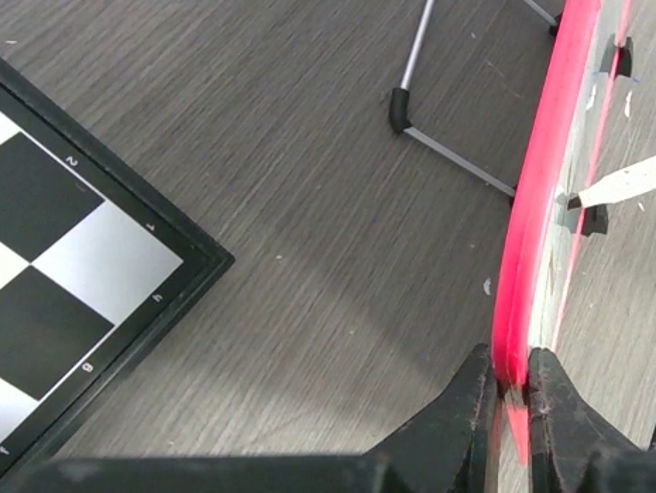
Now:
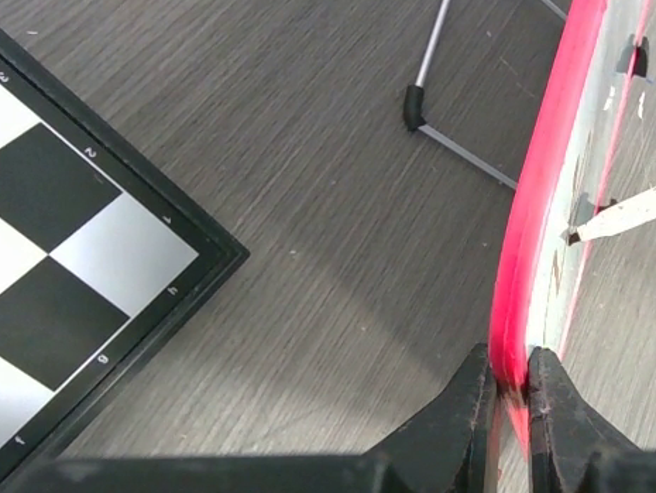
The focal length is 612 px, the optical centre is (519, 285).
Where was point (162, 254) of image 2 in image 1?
[147, 262]
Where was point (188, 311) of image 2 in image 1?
[173, 318]
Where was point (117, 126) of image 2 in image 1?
[99, 134]
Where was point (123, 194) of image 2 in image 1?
[105, 202]
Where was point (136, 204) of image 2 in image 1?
[119, 211]
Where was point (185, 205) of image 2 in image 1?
[169, 212]
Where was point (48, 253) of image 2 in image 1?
[30, 262]
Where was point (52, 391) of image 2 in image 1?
[37, 401]
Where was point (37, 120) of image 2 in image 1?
[17, 130]
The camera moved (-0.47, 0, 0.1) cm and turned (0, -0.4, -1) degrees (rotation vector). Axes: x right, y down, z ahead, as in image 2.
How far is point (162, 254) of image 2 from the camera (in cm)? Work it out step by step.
Match in image 1: (147, 262)
Lens distortion: small
Corrected for the turn = (147, 262) rotated by (0, 0.4, 1) degrees = (153, 256)
Shift in x = 153 − 162 = -9 px, too small to triangulate
Depth by eye ≈ 24.5 cm
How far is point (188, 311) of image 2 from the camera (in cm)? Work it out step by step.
Match in image 1: (173, 318)
Lens distortion: small
Corrected for the turn = (173, 318) rotated by (0, 0.4, 1) degrees = (178, 312)
Shift in x = 178 − 188 = -10 px
Pixels from centre = 178 − 519 = -341 px
Depth = (focal length × move right − pixels from centre × move ahead) ÷ shift = (612 × (-0.47) − (-341) × 0.1) ÷ (-10) = (-287.64 − (-34.1)) ÷ (-10) = -253.54 ÷ (-10) = 25.4 cm
